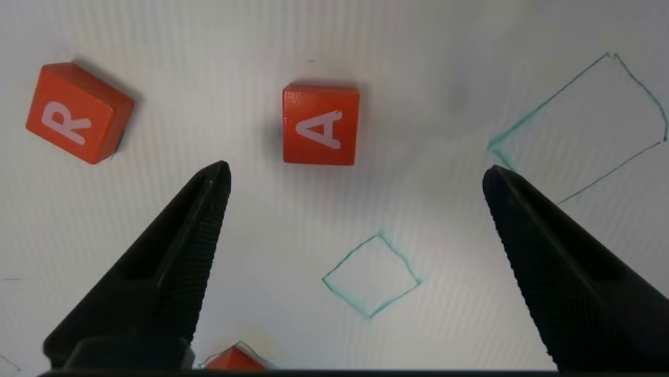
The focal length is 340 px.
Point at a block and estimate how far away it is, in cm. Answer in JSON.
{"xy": [79, 113], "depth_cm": 13.3}
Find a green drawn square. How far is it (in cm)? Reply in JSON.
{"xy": [351, 302], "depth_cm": 18.9}
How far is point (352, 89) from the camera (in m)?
0.133
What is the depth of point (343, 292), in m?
0.186
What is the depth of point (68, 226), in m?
0.175
